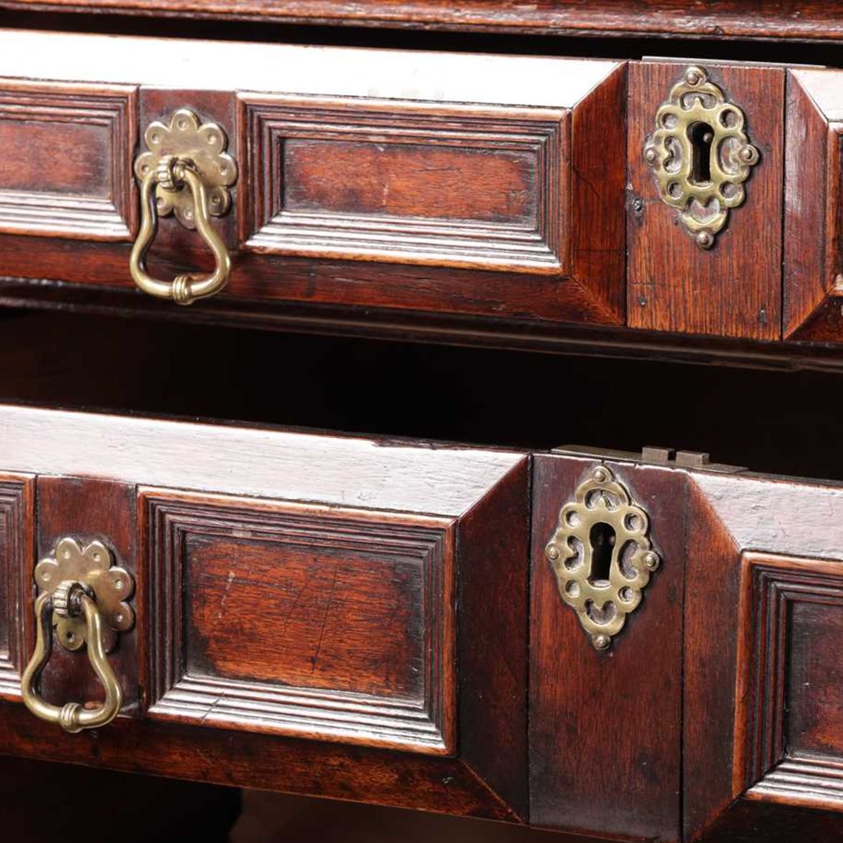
Give the true size of the brass keyhole escutcheon near (700,155) along its longest axis.
Answer: 2.9 inches.
Does the brass lock plate near (602,555) measure less than 0.86 inches from side to side? True or false?
Answer: False.
Please work out how wide the brass keyhole escutcheon near (700,155) is.
Answer: 1.8 inches.
how long is the thing, the brass lock plate near (602,555)
Answer: 3.0 inches.
